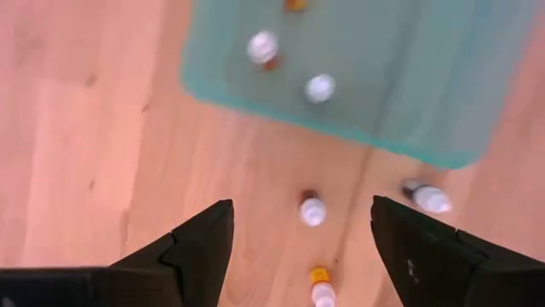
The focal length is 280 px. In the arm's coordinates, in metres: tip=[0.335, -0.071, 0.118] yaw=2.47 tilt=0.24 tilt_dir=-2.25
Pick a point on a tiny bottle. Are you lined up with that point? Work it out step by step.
Tiny bottle: at (312, 210)
Where the gripper would land: (287, 162)
Gap right in the picture ≈ 0.020 m
Gap up in the picture ≈ -0.036 m
Picture right, in the arm's axes = (cos(yaw), sin(yaw)) = (cos(2.47), sin(2.47)) = (-0.783, 0.622)
Picture up, in the arm's axes = (-sin(yaw), cos(yaw)) = (-0.622, -0.783)
Move = gap right × picture right + gap up × picture up = 0.020 × (-0.783, 0.622) + (-0.036) × (-0.622, -0.783) = (0.007, 0.041) m
Goal = tip + move = (0.335, -0.071) + (0.007, 0.041) = (0.342, -0.030) m
Length of the move = √(0.007² + 0.041²) = 0.042 m
Lined up (within 0.02 m)? 0.042 ≥ 0.02, so no
